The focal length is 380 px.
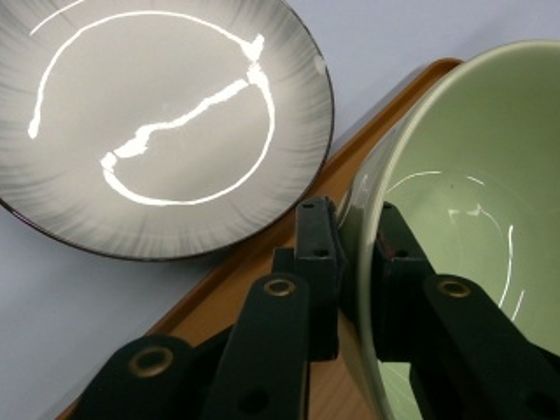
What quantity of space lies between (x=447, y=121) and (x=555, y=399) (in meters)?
0.136

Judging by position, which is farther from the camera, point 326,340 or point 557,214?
point 557,214

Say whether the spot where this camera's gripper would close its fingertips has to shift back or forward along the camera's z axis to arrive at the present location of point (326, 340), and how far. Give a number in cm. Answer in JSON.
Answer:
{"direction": "back", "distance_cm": 3.2}

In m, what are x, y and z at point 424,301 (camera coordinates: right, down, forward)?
(0.027, 0.017, 0.070)

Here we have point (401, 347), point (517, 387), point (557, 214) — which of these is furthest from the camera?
point (557, 214)

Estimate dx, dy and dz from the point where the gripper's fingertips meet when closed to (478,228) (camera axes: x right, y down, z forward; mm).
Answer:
(83, 2, 72)

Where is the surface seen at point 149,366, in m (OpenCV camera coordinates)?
(-0.021, 0.025, 0.062)

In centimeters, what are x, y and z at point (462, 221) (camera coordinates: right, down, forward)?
(9.2, 0.6, 18.5)

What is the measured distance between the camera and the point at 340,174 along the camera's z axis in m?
0.270

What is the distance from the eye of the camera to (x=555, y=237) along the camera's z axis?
17.7 cm

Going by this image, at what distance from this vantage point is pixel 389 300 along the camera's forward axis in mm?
78

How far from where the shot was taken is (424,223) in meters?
0.183

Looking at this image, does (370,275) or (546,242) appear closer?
(370,275)

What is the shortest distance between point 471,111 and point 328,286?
0.120 m

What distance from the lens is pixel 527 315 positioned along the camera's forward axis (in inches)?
7.11

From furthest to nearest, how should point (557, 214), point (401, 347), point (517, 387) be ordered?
point (557, 214)
point (401, 347)
point (517, 387)

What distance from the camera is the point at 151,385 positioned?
56 millimetres

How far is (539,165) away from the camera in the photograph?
0.170 m

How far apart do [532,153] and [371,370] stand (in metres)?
0.144

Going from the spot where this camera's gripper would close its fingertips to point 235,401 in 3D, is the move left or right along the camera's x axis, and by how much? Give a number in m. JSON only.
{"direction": "left", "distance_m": 0.023}

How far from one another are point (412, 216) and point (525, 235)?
60mm

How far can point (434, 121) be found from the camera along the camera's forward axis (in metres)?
0.159

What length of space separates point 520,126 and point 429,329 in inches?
5.35

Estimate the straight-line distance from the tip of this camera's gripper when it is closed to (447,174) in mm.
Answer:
99

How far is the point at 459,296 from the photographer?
68 mm
